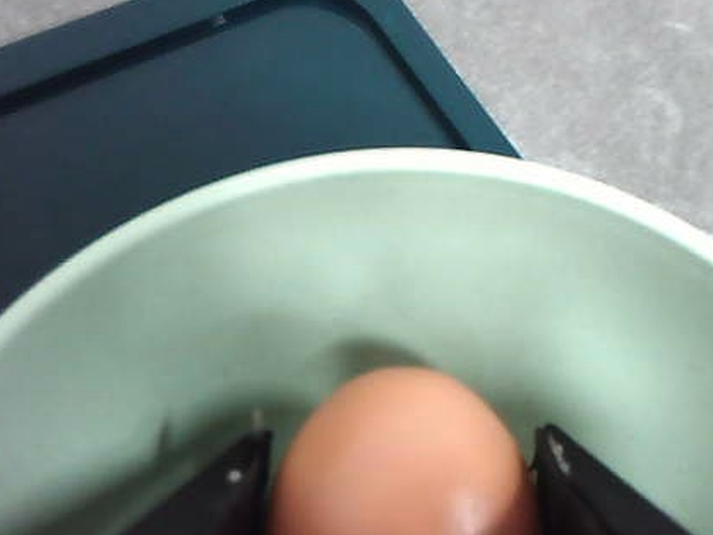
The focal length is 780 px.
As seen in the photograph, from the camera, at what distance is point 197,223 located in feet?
0.342

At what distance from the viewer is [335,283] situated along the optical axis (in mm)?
126

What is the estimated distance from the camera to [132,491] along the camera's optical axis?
118mm

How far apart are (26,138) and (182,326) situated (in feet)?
0.277

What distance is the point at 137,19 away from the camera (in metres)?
0.186

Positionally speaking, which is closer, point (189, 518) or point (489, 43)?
point (189, 518)

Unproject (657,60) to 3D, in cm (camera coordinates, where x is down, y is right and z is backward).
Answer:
(-5.7, 8.3, -21.1)

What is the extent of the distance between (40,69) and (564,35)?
0.434ft

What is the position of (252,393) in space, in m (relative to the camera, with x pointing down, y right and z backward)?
(0.021, -0.017, -0.133)

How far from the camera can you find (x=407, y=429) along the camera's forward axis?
11.1 cm

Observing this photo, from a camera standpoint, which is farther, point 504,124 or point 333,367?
point 504,124

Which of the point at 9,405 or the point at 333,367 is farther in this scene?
the point at 333,367

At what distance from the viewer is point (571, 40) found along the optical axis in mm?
210

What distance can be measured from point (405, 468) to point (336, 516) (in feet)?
0.036

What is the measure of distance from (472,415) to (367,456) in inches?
0.73

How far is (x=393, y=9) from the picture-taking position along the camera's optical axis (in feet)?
0.645

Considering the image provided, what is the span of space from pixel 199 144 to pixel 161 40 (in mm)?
28

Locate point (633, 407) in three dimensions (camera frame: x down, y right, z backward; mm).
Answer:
(24, 47, -131)

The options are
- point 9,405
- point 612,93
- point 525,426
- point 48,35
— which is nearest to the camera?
point 9,405

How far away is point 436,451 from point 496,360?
35 mm

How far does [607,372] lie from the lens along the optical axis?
131 millimetres

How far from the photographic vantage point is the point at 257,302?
121 mm

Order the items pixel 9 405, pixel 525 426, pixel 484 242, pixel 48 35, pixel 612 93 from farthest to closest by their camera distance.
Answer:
pixel 612 93
pixel 48 35
pixel 525 426
pixel 484 242
pixel 9 405
